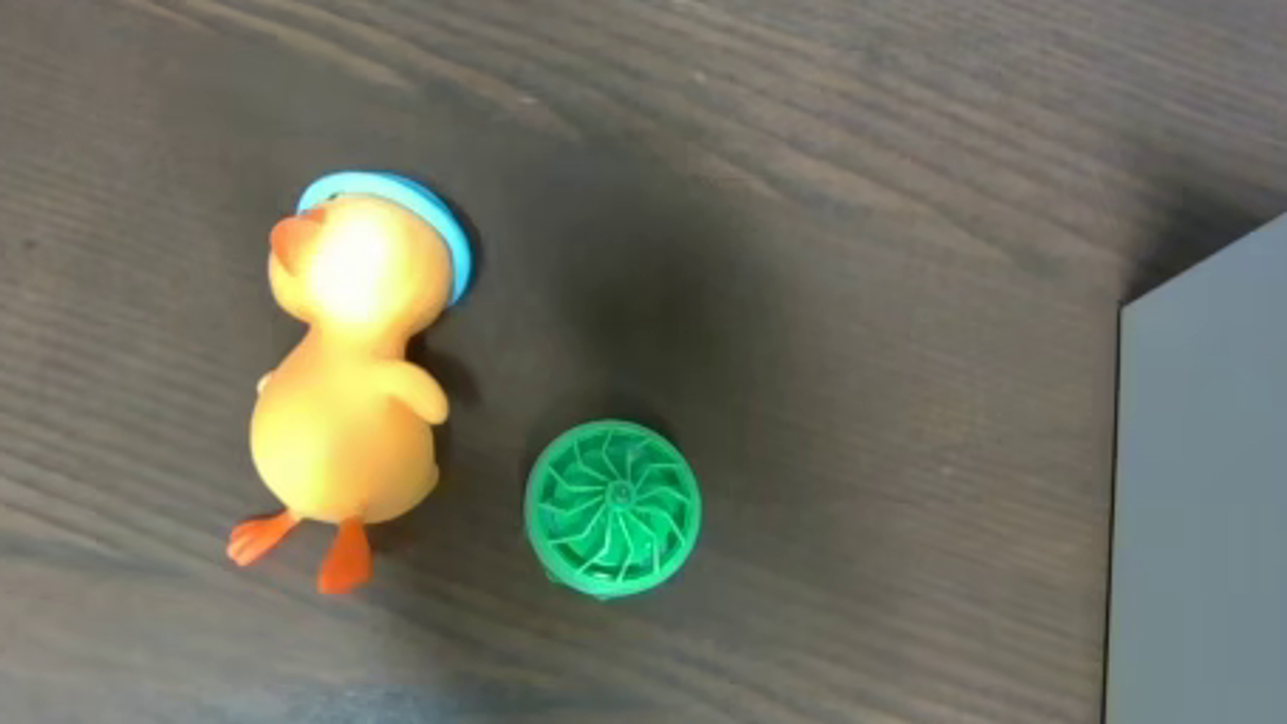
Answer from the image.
Prompt: Suppose the green toy was accidentally set down in the duck's spot. To return it, should it go right or left in this view?
Response: right

Prompt: If someone said the duck is to the right of the green toy in this photo, would they be right?
Response: no

Prompt: If you crop this photo a little at a time from the top edge, which of the duck or the green toy gets cut off first?
Response: the duck

